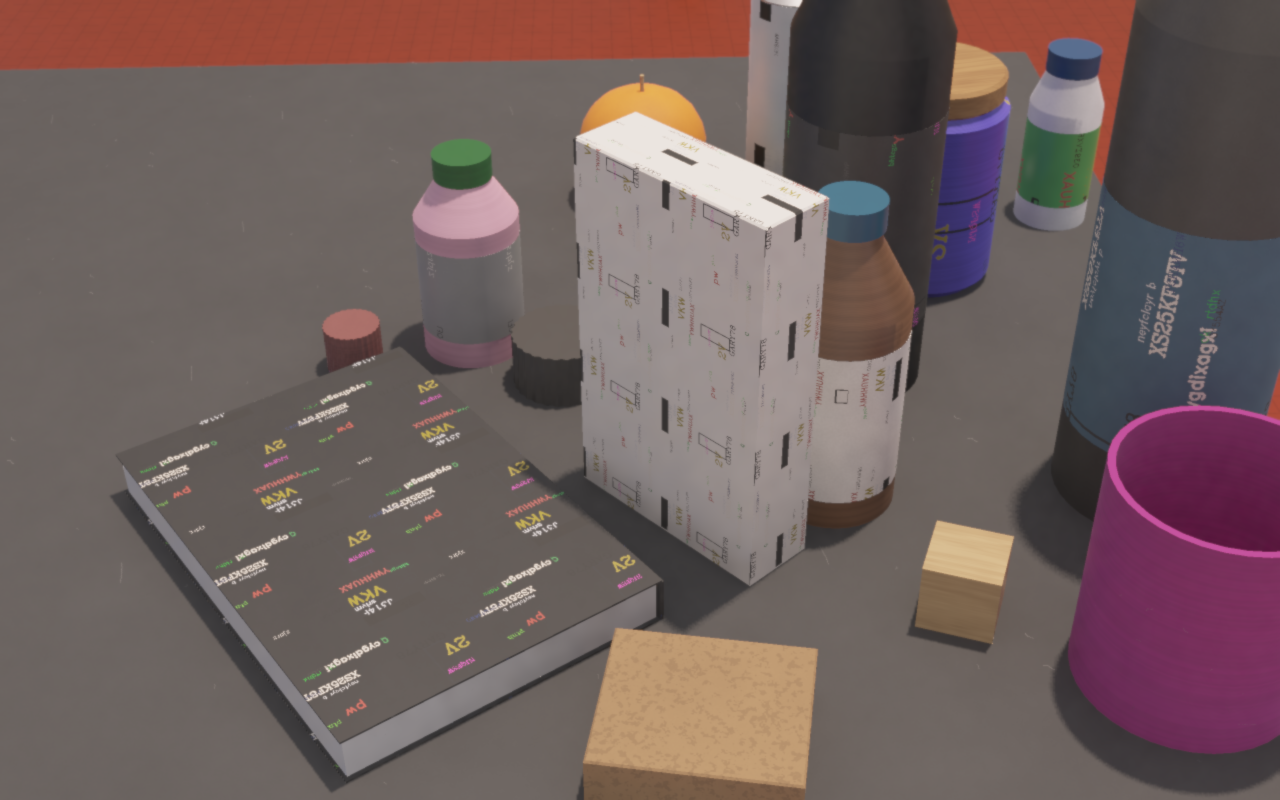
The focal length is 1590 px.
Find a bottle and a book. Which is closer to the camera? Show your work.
Bottle: pixel (468, 258), depth ≈ 79.5 cm
Book: pixel (385, 555), depth ≈ 67.8 cm
Compare the depths: 67.8 < 79.5
Answer: book
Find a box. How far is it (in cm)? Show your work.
Pixel: (700, 720)
Edge pixels: (595, 713), (810, 732)
Apparent span = √((810 − 595)² + (732 − 713)²) = 216 px
True span ≈ 8.1 cm
Depth = focal length × true span ÷ apparent span = 1590 × 8.1 ÷ 216 = 59.6 cm
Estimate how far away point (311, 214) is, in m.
0.971
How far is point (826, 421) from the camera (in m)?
0.692
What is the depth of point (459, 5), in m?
3.371
